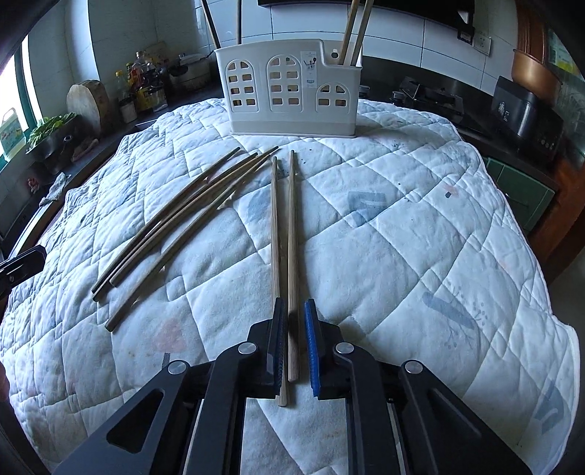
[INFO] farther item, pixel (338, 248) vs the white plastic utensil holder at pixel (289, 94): white plastic utensil holder at pixel (289, 94)
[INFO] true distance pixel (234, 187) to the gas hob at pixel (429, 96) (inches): 29.3
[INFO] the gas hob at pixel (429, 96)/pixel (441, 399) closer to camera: pixel (441, 399)
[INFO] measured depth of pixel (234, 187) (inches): 8.4
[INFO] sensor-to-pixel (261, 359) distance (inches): 2.9
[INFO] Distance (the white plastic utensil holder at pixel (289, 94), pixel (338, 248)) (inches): 8.6
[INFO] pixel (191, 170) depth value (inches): 10.1
